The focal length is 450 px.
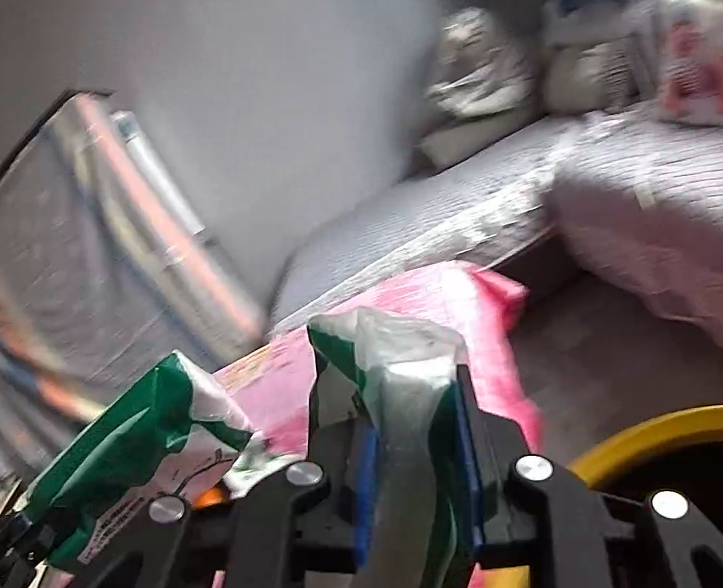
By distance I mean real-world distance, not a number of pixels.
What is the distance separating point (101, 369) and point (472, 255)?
5.495 feet

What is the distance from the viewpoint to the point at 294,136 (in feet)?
6.718

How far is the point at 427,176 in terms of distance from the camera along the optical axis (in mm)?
1934

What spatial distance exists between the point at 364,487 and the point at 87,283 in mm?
1978

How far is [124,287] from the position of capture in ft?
5.522

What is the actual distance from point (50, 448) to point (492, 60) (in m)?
2.968

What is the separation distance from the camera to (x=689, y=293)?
0.684 metres

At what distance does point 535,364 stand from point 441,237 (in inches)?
17.63

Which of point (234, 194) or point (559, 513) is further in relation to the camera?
point (234, 194)

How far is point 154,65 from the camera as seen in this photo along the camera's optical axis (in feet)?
6.067

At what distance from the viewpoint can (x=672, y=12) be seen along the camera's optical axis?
81.9 centimetres

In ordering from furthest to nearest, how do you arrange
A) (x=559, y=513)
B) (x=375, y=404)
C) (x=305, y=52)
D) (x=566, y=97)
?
(x=305, y=52) > (x=566, y=97) > (x=375, y=404) > (x=559, y=513)

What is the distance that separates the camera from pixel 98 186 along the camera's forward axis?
154.2cm

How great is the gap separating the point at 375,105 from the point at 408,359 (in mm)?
2122

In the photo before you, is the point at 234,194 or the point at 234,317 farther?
the point at 234,194

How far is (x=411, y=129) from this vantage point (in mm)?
2070

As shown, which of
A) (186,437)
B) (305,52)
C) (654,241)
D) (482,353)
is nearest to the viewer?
(186,437)

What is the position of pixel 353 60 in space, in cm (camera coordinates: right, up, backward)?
(-6.2, 110.5, -193.9)

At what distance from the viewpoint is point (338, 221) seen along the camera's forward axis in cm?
211.0

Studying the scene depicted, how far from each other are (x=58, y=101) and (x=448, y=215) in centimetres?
163.4

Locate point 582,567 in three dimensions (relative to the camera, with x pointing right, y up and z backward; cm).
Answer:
(3.0, -4.0, -4.9)

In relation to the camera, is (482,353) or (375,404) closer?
(375,404)

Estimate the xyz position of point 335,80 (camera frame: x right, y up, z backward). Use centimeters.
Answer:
(-14.2, 100.9, -196.9)
